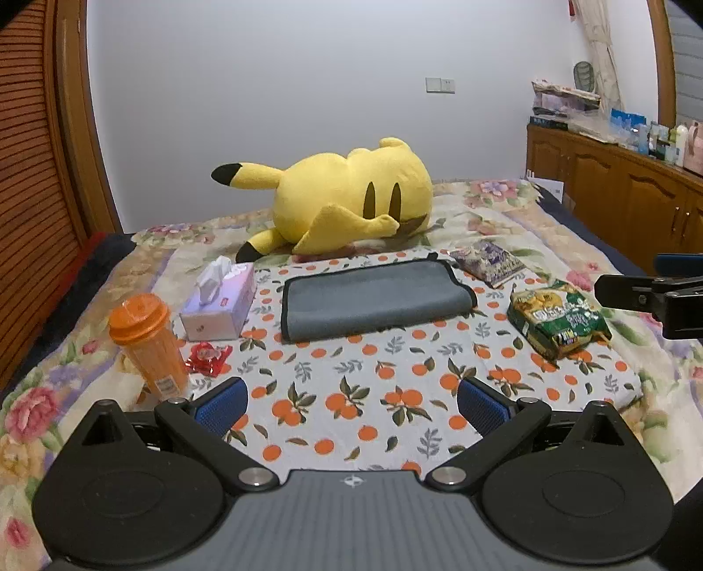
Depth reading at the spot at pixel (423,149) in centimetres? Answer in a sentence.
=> Looking through the camera, the spot at pixel (423,149) is about 167.1 centimeters away.
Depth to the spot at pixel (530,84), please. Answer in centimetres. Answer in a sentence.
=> The depth of the spot at pixel (530,84) is 145.3 centimeters.
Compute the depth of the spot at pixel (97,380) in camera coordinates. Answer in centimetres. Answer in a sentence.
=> The camera is separated from the spot at pixel (97,380) by 41.0 centimeters.
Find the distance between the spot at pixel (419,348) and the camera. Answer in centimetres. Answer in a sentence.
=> From where the picture was taken, the spot at pixel (419,348) is about 43.8 centimeters away.
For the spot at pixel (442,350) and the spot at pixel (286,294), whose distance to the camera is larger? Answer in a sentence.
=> Between the spot at pixel (442,350) and the spot at pixel (286,294), the greater distance from the camera belongs to the spot at pixel (286,294).
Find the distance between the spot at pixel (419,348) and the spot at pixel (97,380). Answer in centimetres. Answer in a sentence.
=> Measured in 3D, the distance from the spot at pixel (419,348) to the spot at pixel (97,380) is 52.2 centimeters.
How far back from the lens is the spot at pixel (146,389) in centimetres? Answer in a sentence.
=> Judging by eye, the spot at pixel (146,389) is 38.9 centimeters from the camera.
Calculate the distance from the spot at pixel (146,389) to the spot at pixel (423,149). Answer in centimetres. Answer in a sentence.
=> In the real scene, the spot at pixel (146,389) and the spot at pixel (423,149) are separated by 176.2 centimeters, point to point.
